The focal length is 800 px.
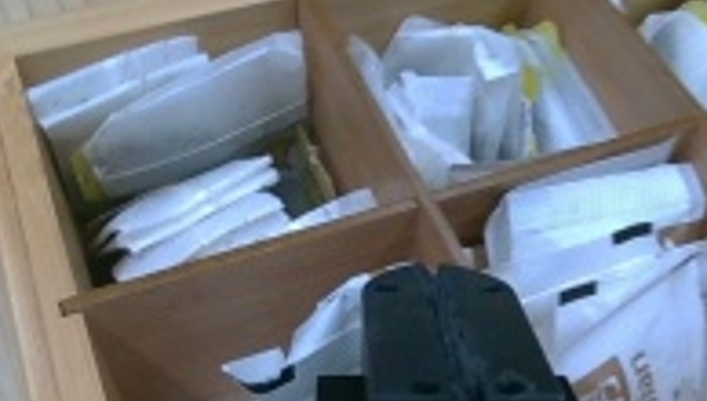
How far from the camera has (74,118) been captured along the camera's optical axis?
177mm

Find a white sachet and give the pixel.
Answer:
(315, 348)

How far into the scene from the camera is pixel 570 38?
215 mm

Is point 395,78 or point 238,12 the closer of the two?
point 238,12

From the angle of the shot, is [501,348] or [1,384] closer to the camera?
[501,348]

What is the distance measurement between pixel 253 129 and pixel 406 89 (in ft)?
0.129

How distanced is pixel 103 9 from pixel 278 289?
0.264 ft

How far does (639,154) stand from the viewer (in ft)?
0.572

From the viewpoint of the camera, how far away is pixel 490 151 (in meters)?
0.205

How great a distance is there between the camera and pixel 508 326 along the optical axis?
0.091 metres

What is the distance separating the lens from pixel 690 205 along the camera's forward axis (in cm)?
17.8

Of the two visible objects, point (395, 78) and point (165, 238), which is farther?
point (395, 78)

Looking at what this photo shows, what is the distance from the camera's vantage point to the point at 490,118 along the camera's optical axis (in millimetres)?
201

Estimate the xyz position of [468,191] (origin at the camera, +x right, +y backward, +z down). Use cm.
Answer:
(2.3, -16.1, -0.2)

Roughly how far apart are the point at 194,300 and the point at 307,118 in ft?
0.230

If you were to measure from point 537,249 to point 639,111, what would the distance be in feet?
0.177

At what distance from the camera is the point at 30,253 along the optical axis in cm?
14.8

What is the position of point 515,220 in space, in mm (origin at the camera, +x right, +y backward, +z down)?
(34, -165, 4)
